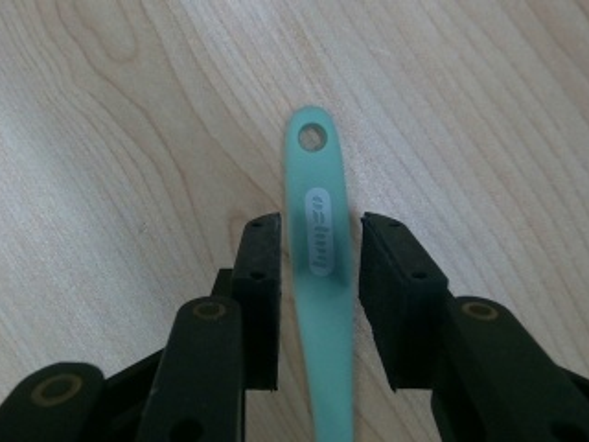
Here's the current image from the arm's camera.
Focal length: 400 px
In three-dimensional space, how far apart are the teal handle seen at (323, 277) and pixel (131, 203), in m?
0.061
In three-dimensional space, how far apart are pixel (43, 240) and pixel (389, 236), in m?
0.100
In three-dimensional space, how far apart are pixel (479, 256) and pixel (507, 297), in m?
0.016
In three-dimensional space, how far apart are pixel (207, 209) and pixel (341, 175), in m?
0.040
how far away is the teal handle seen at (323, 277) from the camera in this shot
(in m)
0.099
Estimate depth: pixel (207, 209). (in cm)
11.8
